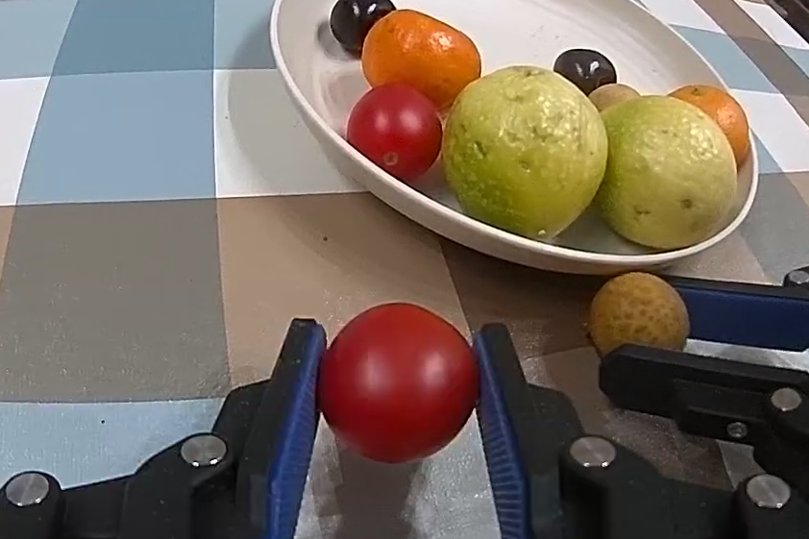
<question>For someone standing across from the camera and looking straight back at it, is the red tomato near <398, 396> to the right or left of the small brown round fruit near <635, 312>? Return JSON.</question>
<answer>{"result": "right"}</answer>
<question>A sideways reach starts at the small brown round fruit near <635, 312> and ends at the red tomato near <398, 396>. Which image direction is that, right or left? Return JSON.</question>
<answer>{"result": "left"}</answer>
